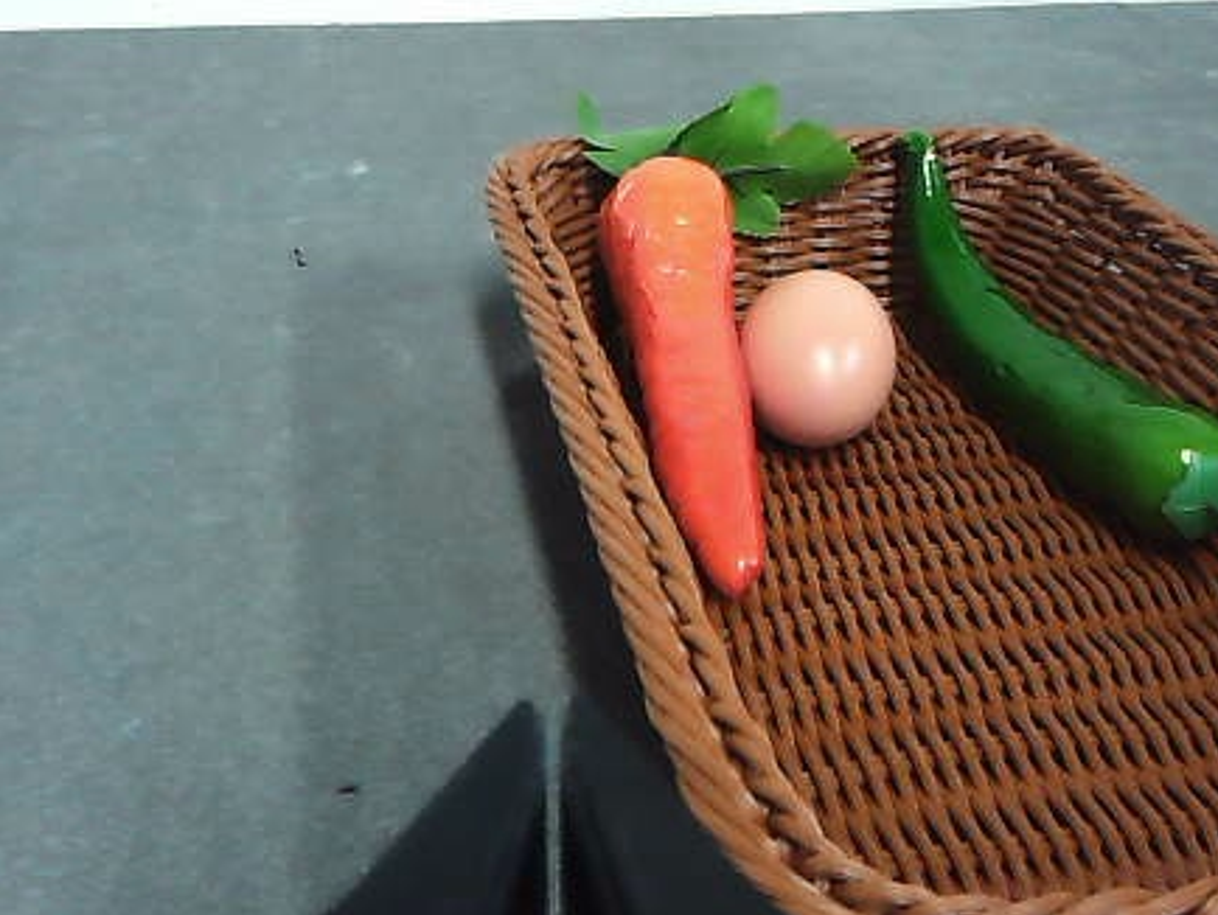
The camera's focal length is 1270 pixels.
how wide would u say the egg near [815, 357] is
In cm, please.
I'd estimate 4.2 cm.
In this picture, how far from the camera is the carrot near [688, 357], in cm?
The depth is 33.0 cm.
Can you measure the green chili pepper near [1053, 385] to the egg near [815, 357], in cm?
Looks like 6.5 cm.
